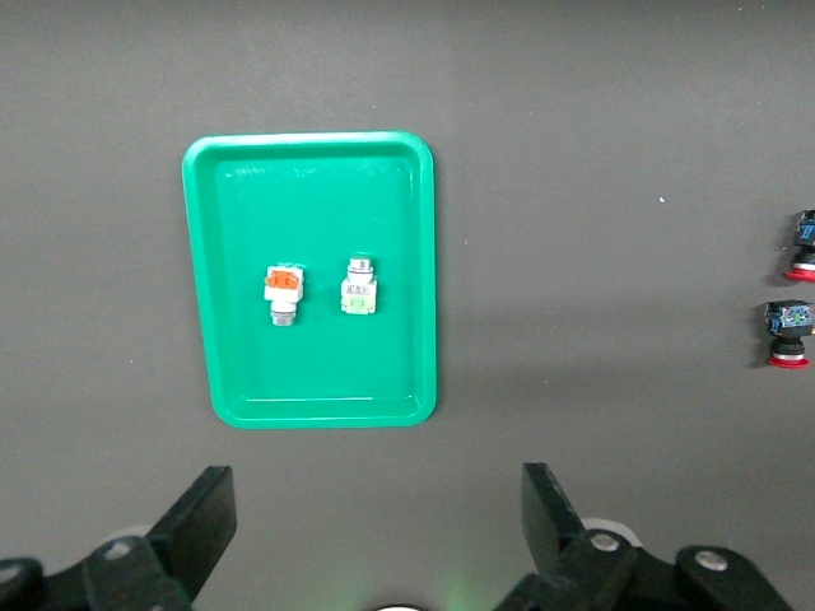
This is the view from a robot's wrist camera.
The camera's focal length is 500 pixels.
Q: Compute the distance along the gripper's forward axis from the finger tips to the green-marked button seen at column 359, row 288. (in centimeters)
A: About 38.4 centimeters.
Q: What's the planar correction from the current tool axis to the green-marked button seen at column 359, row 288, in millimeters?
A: Aligning the claw with the green-marked button seen at column 359, row 288 in gripper coordinates takes 47 millimeters left and 54 millimeters up.
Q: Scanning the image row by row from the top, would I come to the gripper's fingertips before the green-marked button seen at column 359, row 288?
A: No.
